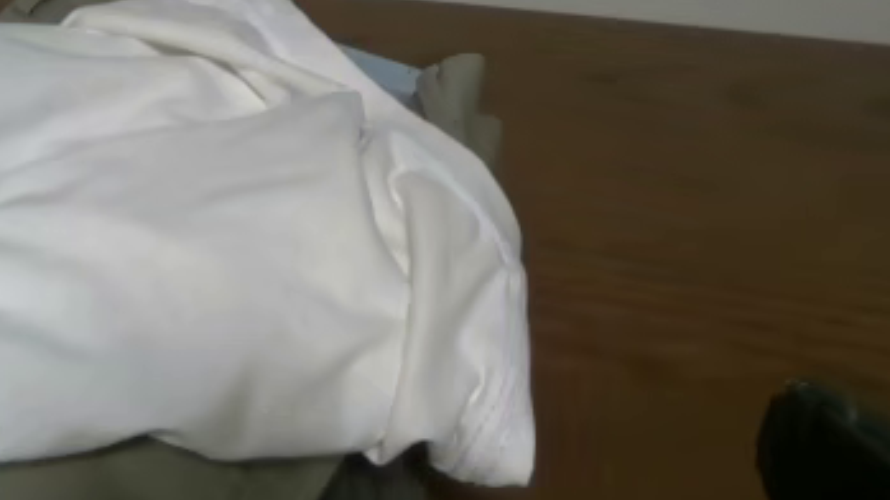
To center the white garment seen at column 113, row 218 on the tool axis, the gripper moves 6.8 centimeters left and 4.2 centimeters down.
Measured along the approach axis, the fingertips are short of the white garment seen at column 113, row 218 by 11.1 centimeters.
